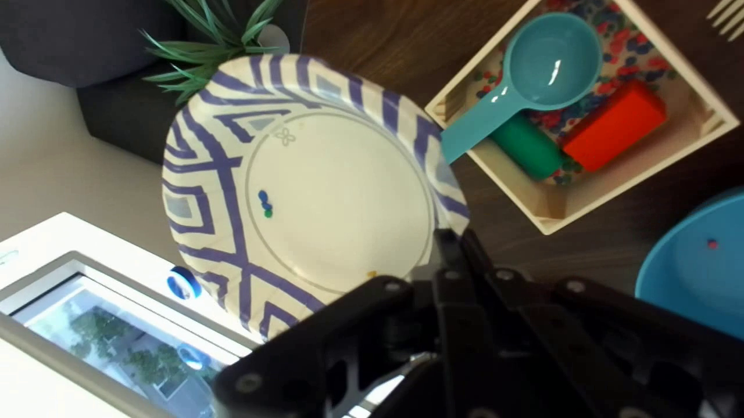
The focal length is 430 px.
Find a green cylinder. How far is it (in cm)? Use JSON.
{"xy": [520, 138], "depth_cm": 32.3}
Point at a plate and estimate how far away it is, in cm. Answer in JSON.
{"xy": [311, 189], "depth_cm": 22.2}
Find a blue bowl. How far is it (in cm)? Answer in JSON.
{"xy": [690, 276], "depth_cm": 34.3}
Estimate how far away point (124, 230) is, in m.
1.122
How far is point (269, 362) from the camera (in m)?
0.090
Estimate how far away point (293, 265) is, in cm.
23.3
